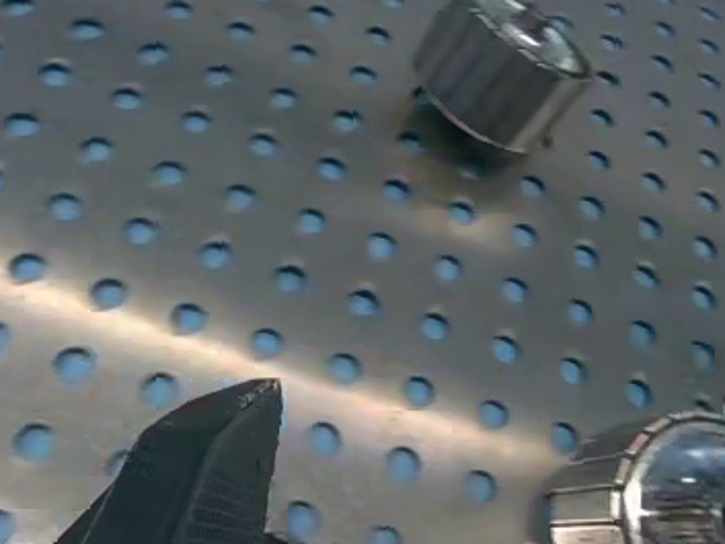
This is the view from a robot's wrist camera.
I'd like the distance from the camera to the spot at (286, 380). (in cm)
Roughly 18.6 centimeters.
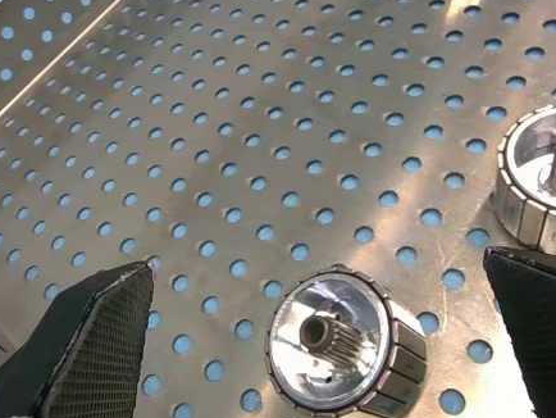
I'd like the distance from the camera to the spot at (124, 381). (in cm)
Roughly 8.4 centimeters.
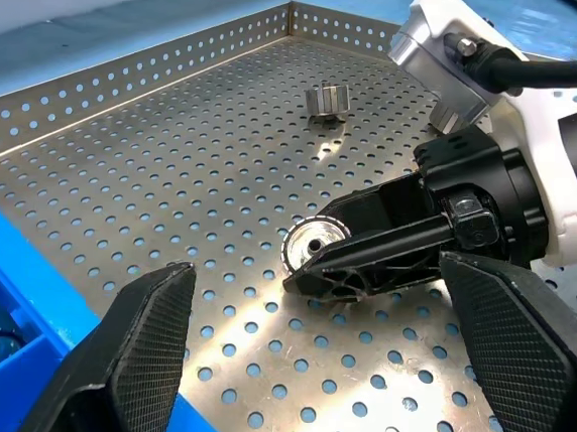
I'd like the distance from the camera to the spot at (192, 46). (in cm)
Roughly 38.8 centimeters.
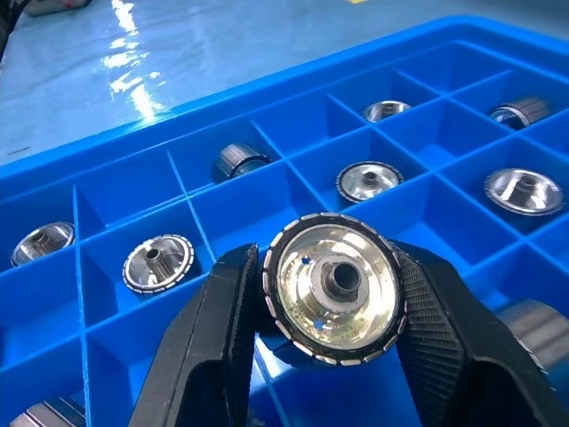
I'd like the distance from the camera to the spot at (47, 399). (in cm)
Roughly 13.3 centimeters.
